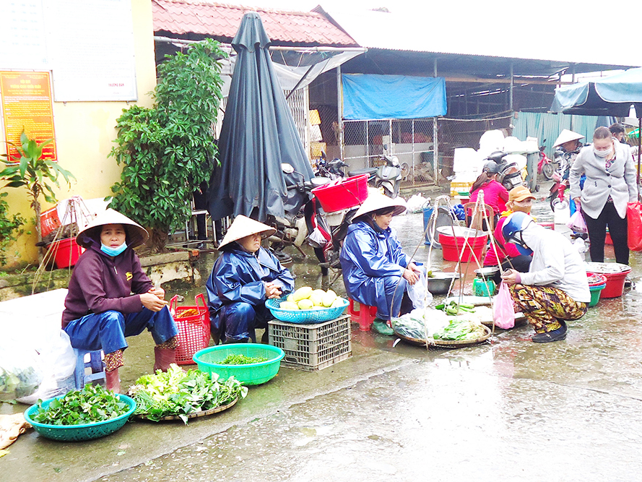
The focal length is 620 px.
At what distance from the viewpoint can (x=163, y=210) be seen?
6.99m

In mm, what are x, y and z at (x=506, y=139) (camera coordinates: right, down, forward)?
(4356, -2390, 14635)

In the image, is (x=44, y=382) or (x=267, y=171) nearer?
(x=44, y=382)

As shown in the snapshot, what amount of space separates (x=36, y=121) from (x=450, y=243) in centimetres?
518

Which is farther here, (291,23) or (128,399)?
(291,23)

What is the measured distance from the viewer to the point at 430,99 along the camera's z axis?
51.5 ft

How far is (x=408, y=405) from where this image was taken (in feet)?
13.0

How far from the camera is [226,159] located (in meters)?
7.47

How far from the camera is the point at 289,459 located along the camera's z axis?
327cm

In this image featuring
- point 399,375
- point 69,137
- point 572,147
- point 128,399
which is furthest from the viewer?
point 572,147

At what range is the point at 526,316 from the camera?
5483mm

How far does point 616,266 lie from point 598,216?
2.87ft

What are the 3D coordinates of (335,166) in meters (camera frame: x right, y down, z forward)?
(0.22, -1.12, 9.34)

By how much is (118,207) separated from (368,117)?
8.50 metres

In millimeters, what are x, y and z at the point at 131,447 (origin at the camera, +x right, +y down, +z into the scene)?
(-1050, 1146, 3443)

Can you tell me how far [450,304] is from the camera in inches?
226

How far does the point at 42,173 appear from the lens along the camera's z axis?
6.31 meters

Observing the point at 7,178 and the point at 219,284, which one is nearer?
the point at 219,284

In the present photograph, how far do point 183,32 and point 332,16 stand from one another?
479 cm

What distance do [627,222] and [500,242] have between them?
6.22 ft

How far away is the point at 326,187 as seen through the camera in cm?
715

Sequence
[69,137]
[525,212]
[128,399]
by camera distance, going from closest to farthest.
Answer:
1. [128,399]
2. [525,212]
3. [69,137]

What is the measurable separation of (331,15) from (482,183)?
734 centimetres
